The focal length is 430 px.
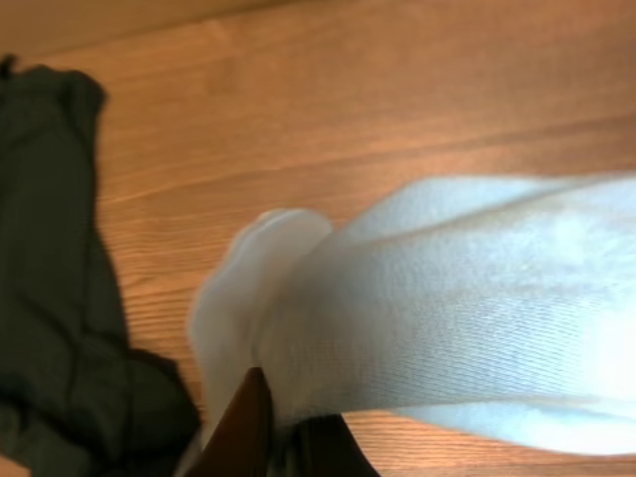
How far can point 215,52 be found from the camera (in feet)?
1.40

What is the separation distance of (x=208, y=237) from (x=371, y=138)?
182mm

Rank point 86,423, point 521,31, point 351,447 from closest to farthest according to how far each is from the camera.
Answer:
1. point 351,447
2. point 86,423
3. point 521,31

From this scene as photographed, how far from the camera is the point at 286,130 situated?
415 millimetres

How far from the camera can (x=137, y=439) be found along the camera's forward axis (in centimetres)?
38.6

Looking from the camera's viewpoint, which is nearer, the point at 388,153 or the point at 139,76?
the point at 388,153

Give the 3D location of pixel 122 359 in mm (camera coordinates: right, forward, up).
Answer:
(-184, 392, -114)

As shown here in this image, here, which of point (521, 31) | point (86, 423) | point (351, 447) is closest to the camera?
point (351, 447)

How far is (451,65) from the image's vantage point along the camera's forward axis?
405 mm

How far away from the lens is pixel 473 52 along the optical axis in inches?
15.89

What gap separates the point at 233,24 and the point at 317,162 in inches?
6.57

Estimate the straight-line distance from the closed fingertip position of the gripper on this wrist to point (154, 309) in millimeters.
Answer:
357

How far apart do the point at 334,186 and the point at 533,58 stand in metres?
0.21

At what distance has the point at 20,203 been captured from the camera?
16.15 inches

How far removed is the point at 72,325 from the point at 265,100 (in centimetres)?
28.8

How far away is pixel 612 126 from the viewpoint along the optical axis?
38.8 cm

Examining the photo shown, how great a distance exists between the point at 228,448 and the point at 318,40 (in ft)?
1.38

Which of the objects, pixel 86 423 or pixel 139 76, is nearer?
pixel 86 423

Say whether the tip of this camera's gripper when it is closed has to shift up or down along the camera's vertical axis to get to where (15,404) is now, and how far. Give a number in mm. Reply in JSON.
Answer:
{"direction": "down", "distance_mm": 122}

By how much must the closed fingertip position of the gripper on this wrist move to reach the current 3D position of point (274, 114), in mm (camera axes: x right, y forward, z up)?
(-35, 323, 154)

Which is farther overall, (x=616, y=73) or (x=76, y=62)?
(x=76, y=62)

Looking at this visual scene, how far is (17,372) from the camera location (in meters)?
0.39

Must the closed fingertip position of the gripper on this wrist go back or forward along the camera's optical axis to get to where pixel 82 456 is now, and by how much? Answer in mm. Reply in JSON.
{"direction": "forward", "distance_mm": 254}

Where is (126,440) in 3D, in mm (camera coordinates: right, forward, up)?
(-176, 381, -186)

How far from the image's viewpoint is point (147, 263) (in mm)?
419

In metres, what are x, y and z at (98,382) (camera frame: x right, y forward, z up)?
(-0.203, 0.382, -0.133)

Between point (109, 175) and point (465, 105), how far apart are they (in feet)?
1.16
